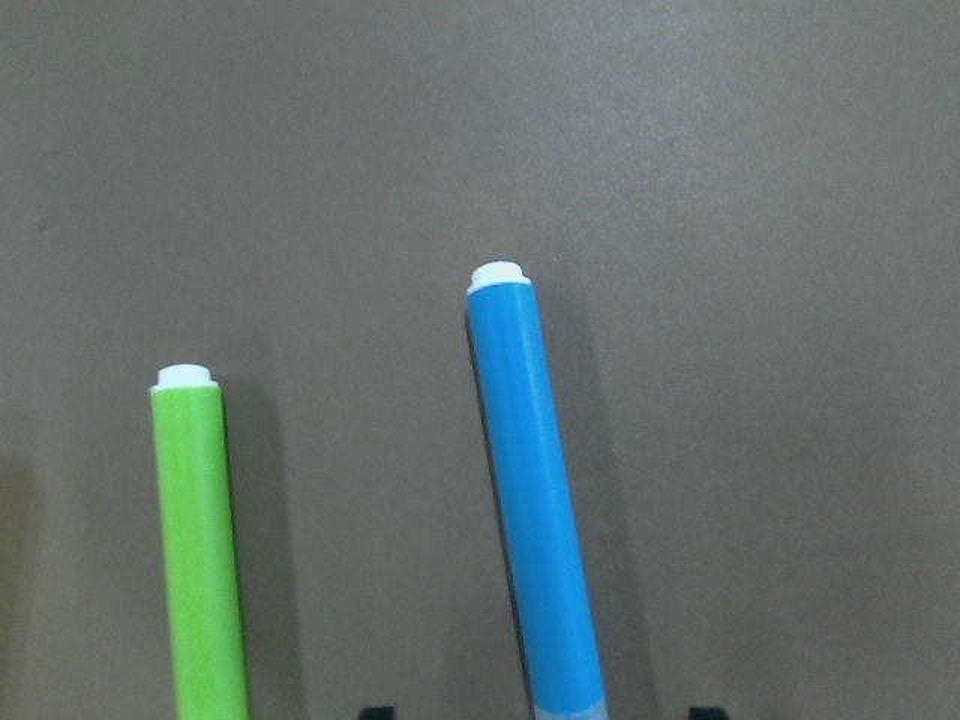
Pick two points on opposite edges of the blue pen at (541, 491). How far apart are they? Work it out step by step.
Actual size ≈ 1.5 cm
Opposite edges: (500, 499), (567, 487)
Size in the image = √((567 - 500)² + (499 - 487)²) = 68 px
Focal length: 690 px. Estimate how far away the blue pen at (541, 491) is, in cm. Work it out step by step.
Depth = focal length · actual size / size in the image = 690 · 1.5 / 68 = 15.2 cm
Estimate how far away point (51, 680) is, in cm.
16.3
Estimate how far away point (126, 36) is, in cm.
18.6
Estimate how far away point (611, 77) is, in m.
0.176
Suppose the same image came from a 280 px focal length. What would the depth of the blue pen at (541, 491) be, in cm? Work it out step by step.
Depth = focal length · actual size / size in the image = 280 · 1.5 / 68 = 6.2 cm
